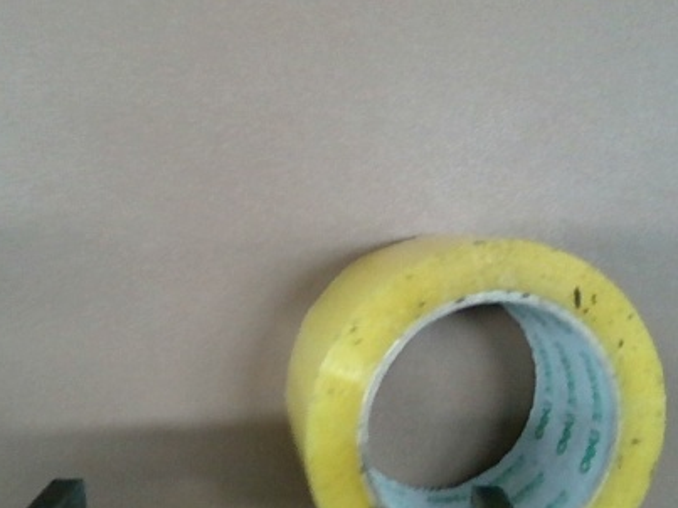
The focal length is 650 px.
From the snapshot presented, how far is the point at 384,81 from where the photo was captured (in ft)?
0.72

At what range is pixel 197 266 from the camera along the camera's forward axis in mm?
212

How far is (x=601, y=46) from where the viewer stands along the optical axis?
23.2cm

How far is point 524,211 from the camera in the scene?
0.758ft

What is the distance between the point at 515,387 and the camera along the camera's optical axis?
0.24 m

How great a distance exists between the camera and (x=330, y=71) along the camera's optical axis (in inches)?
8.49

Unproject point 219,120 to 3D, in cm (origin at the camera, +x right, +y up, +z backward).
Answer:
(-3.9, 4.3, -21.0)

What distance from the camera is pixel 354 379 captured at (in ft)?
0.57

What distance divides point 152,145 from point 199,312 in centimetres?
5.6

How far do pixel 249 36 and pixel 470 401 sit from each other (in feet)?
0.48

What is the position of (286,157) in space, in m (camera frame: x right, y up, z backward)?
(-0.017, 0.032, -0.215)

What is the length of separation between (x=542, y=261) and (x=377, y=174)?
0.07 m

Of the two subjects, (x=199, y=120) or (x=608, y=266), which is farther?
(x=608, y=266)

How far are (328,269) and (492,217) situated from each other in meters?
0.06

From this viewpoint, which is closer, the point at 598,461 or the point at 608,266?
the point at 598,461

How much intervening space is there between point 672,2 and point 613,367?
0.14 metres

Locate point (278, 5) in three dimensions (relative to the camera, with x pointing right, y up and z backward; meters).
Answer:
(-0.020, 0.080, -0.211)

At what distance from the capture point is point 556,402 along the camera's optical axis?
0.22 metres

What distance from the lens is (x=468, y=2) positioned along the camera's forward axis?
0.730 ft

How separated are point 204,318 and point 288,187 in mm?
51
